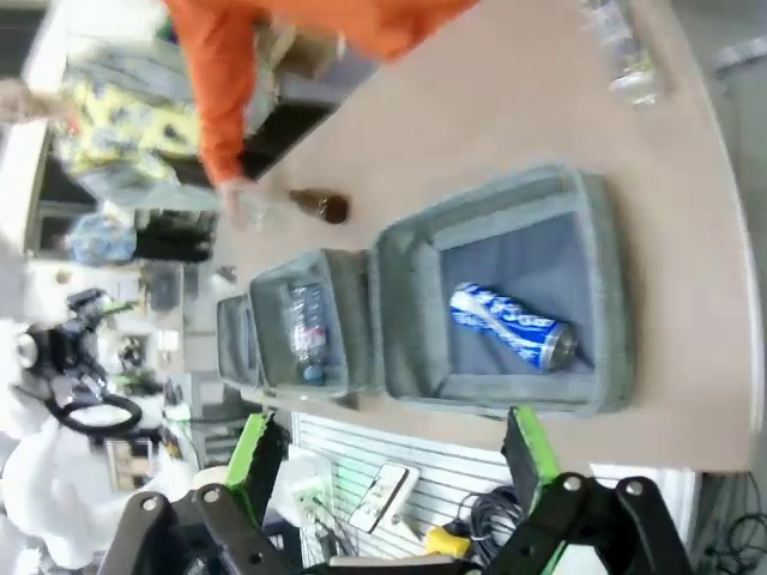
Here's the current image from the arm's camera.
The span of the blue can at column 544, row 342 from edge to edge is 0.042 m.
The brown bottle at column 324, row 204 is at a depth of 0.720 m.
